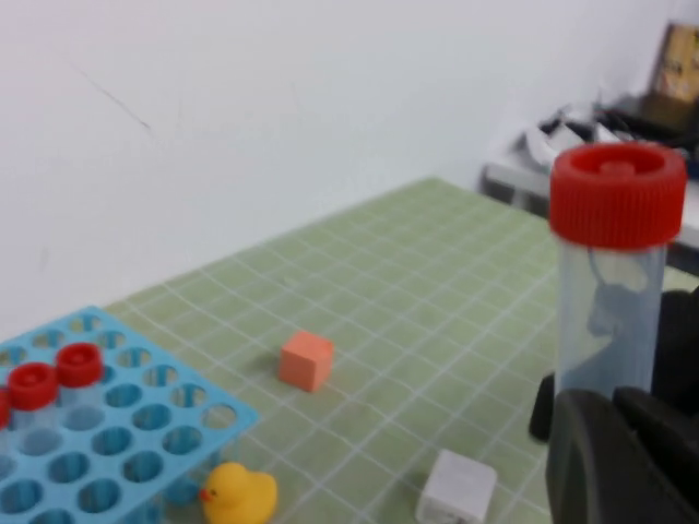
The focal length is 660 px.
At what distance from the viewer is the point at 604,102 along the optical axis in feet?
4.693

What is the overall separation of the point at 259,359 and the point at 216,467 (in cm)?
15.6

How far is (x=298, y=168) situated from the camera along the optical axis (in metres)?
0.792

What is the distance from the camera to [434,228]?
3.010 feet

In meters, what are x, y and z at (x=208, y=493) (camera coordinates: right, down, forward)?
(-0.096, 0.149, 0.446)

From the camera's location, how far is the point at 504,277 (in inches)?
32.09

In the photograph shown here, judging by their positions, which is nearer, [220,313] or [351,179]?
[220,313]

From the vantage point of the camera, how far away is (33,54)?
0.504 metres

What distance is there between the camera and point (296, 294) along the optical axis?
2.366 ft

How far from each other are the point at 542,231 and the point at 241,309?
47.9 centimetres

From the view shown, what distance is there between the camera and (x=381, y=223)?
913 millimetres

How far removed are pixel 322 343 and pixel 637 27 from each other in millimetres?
1179

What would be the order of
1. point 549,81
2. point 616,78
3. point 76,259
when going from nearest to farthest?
1. point 76,259
2. point 549,81
3. point 616,78

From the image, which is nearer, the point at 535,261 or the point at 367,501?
the point at 367,501

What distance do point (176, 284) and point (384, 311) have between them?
224 millimetres

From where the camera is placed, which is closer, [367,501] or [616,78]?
[367,501]

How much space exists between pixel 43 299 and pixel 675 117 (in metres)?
1.270

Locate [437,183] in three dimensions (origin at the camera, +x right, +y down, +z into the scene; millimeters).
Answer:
(138, -140, 1071)

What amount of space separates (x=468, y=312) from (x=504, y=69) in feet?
1.685

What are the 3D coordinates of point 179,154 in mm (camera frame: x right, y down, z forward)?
(-167, -113, 648)

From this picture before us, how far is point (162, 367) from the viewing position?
0.525 metres

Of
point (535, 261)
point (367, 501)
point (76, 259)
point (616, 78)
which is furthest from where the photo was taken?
point (616, 78)

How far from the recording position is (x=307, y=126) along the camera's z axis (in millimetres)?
771
